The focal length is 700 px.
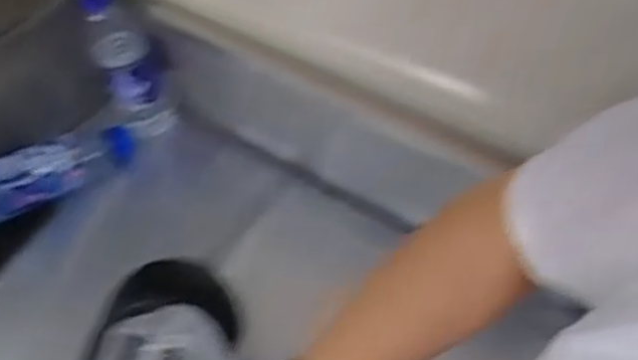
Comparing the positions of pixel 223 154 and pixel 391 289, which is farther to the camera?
pixel 223 154

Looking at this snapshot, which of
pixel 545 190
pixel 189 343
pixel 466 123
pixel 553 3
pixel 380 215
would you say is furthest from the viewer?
pixel 380 215

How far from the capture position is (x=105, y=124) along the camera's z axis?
3.081 feet

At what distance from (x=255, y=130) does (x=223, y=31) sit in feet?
0.54

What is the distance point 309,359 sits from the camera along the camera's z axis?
0.43m

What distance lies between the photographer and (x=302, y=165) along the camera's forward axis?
877mm

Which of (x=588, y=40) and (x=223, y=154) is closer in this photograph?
(x=588, y=40)

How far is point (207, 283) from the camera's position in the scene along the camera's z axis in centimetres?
79.6

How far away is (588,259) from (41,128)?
0.76m

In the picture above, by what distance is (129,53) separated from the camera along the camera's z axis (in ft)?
2.81

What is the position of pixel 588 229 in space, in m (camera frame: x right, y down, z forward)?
(0.130, 0.024, 0.339)

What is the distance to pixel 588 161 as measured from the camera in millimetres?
355

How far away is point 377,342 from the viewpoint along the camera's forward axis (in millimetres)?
424

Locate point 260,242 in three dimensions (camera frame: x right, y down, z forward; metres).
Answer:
(-0.069, 0.074, 0.831)

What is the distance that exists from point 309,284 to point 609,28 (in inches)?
16.64

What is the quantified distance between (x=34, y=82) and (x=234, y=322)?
39.9 cm

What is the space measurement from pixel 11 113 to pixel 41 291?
0.24m

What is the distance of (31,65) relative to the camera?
868mm

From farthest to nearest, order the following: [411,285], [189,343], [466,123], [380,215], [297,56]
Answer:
[380,215] → [297,56] → [466,123] → [189,343] → [411,285]

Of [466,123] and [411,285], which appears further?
[466,123]

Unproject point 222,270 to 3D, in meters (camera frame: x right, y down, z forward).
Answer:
(-0.111, 0.103, 0.806)

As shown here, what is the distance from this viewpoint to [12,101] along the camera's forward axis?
2.893 feet

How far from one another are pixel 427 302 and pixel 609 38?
0.817 ft
